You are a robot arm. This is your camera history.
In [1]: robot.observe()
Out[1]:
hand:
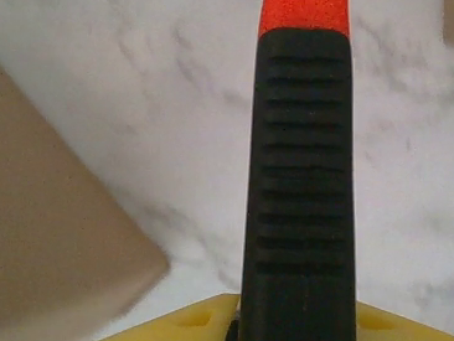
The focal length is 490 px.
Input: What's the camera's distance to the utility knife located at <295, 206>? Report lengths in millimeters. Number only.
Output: 63
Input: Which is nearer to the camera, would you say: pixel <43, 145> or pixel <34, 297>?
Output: pixel <34, 297>
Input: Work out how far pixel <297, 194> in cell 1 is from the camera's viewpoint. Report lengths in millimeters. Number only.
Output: 63
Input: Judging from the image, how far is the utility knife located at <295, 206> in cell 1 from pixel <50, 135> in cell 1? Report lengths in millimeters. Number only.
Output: 260
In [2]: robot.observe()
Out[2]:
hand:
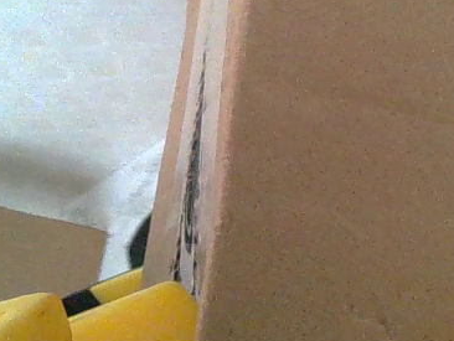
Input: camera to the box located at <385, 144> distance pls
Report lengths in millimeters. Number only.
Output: 90
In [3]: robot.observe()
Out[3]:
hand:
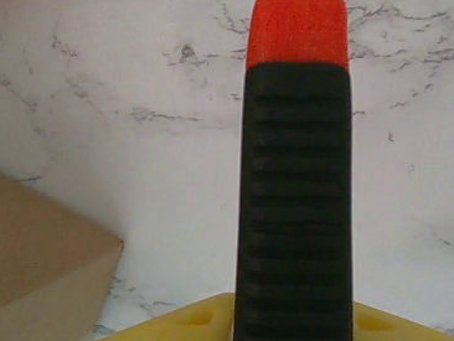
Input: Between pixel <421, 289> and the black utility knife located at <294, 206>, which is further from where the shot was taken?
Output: pixel <421, 289>
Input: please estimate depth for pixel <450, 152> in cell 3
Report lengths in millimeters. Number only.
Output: 179
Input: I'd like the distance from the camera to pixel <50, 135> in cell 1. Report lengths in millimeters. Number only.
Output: 297
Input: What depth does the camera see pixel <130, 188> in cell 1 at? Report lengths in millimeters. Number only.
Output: 298
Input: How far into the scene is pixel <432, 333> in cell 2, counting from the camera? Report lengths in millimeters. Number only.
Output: 88
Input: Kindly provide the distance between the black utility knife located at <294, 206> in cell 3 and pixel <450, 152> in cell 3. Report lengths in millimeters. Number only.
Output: 141
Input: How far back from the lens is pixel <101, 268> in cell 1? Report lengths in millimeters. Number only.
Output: 229
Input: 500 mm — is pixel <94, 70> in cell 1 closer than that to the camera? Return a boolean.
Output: True
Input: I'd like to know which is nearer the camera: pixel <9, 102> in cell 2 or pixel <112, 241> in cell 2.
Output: pixel <9, 102> in cell 2
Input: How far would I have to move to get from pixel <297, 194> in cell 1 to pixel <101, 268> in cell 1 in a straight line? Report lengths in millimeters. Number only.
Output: 182
